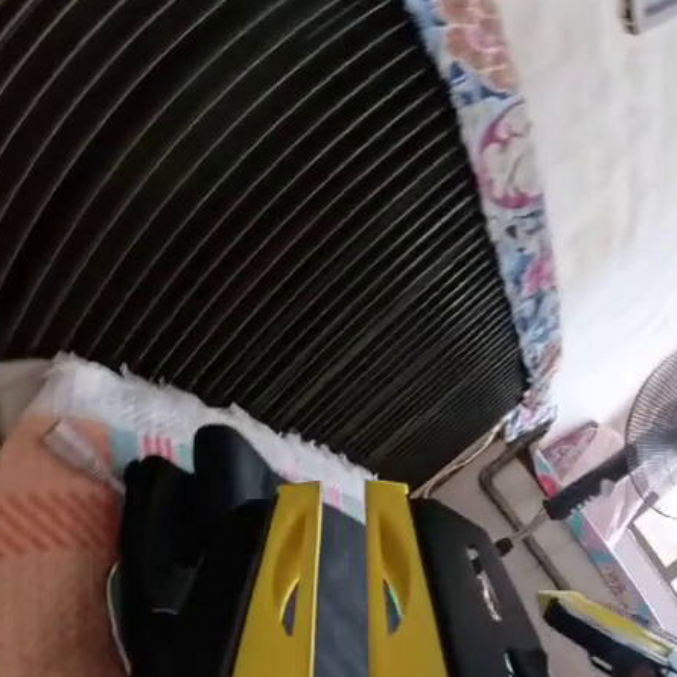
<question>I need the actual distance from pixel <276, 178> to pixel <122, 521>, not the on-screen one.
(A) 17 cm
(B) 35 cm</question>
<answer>B</answer>
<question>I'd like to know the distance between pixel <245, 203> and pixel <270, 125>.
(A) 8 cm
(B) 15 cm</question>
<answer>A</answer>
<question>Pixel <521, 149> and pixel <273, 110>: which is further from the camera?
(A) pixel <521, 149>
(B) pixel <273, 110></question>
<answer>A</answer>
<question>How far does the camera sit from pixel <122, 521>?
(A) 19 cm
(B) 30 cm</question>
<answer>B</answer>
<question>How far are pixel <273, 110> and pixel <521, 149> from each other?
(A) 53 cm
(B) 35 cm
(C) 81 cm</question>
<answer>B</answer>
